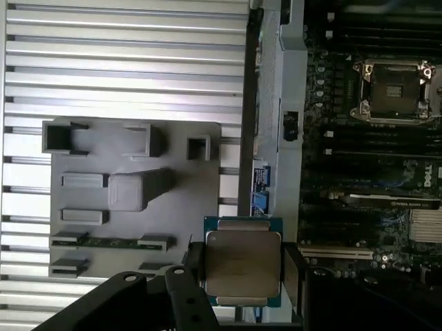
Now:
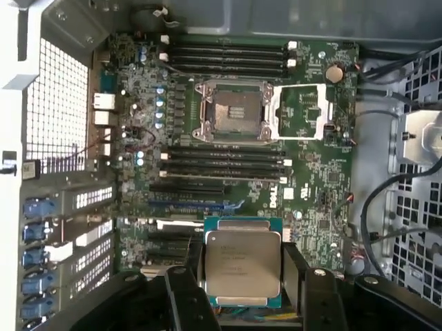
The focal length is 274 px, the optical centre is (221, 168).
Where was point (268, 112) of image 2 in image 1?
[428, 91]
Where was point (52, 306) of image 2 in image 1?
hidden
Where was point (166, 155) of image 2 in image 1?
[332, 133]
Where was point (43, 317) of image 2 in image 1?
hidden
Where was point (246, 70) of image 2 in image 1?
[405, 49]
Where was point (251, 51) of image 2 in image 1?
[410, 30]
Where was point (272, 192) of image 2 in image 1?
[427, 171]
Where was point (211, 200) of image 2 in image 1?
[366, 179]
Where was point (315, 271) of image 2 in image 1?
on the gripper
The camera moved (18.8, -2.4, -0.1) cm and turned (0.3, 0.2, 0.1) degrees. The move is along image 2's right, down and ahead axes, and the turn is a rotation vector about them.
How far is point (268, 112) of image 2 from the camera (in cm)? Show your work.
Match in image 1: (428, 91)
Lens distortion: small
Corrected for the turn = (428, 91) rotated by (-0.3, -0.2, -0.1) degrees = (426, 92)
Parallax in x = 426 − 268 = 158 px
Pixels from centre = 426 − 221 = 205 px
Depth = (focal length × move right − pixels from centre × move ahead) ÷ parallax = (274 × 18.8 − 205 × (-0.1)) ÷ 158 = (5151.2 − (-20.5)) ÷ 158 = 5171.7 ÷ 158 = 32.7 cm
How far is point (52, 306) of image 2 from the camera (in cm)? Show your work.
Match in image 1: hidden, so can't triangulate
Depth ≈ 22.4 cm
